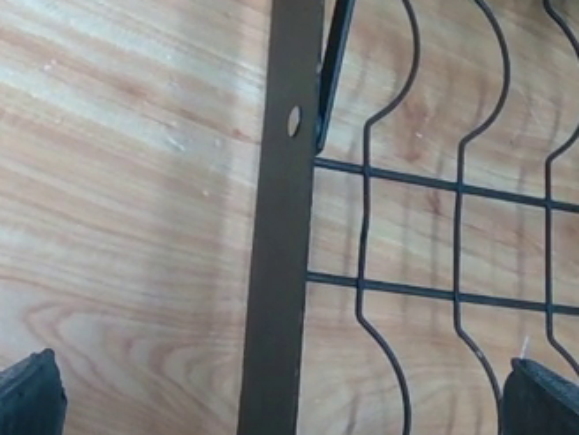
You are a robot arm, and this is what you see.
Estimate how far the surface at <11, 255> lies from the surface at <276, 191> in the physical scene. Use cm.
Close to 8.4 cm.
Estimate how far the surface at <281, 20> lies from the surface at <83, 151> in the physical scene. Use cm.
Close to 7.5 cm.
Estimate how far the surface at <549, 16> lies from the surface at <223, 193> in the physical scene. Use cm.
Close to 16.5 cm.
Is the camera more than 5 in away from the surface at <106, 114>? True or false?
True.
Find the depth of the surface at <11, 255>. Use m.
The camera is 0.231 m from the surface at <11, 255>.
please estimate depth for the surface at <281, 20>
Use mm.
Close to 247 mm.
